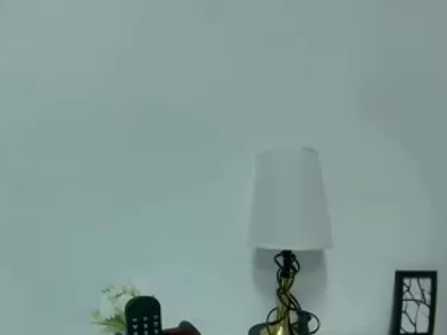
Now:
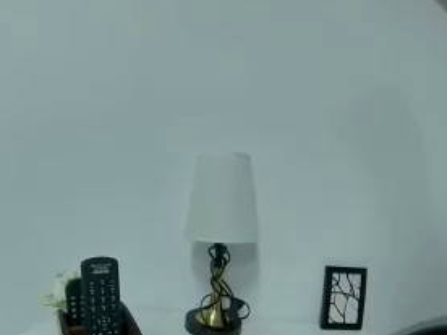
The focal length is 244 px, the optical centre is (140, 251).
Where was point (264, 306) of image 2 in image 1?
[333, 319]
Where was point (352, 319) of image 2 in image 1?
[423, 328]
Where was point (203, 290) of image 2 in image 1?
[268, 303]
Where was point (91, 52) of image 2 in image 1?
[128, 55]
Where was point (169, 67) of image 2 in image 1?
[213, 63]
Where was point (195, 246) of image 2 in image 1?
[257, 255]
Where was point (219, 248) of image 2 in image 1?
[287, 256]
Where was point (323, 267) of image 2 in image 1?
[393, 272]
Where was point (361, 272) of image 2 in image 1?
[432, 276]
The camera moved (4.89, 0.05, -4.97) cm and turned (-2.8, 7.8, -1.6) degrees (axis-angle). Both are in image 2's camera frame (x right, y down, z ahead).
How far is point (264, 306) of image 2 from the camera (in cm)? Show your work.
In image 1: (333, 319)
Lens distortion: too large to triangulate
Depth: about 57.2 cm
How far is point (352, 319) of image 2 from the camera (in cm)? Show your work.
In image 1: (423, 328)
Lens distortion: too large to triangulate
Depth: about 48.6 cm
